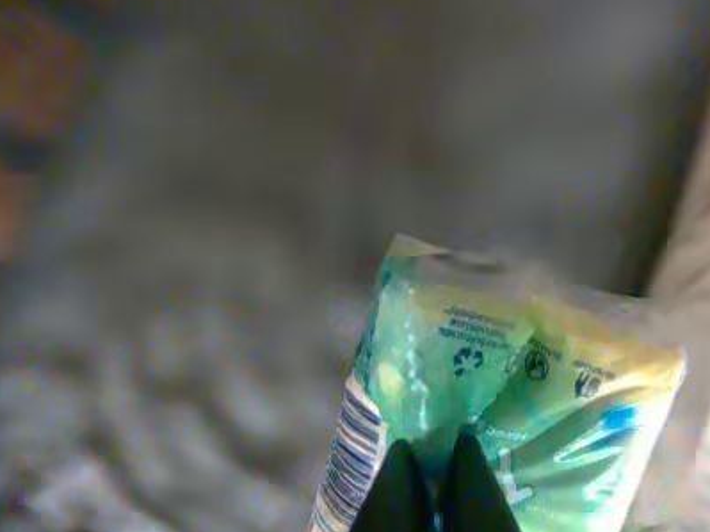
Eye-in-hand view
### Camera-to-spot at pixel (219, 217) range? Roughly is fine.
170 mm

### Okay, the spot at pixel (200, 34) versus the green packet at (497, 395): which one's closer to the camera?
the green packet at (497, 395)

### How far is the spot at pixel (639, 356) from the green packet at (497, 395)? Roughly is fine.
25 mm

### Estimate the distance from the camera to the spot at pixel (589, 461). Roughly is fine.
93 mm

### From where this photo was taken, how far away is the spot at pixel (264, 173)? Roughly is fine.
165 mm

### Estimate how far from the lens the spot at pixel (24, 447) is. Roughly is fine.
201 mm

